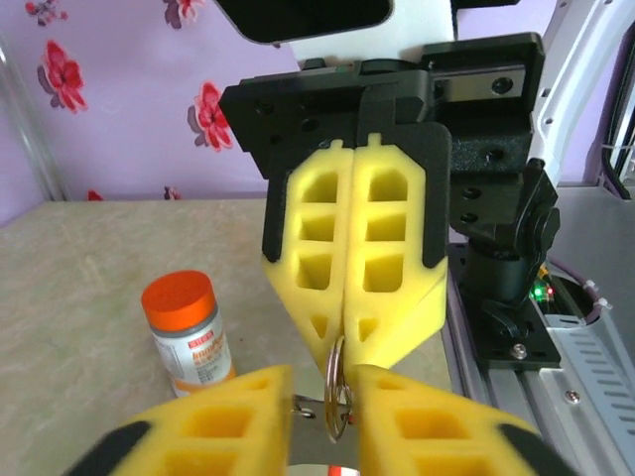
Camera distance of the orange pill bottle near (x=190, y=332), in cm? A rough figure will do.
28 cm

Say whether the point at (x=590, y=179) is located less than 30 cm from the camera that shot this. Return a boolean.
False

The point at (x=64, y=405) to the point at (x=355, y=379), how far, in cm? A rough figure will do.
36 cm

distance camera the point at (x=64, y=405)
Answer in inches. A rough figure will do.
13 in

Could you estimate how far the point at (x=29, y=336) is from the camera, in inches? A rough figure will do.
17 in

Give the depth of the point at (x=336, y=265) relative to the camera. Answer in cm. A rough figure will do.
10 cm

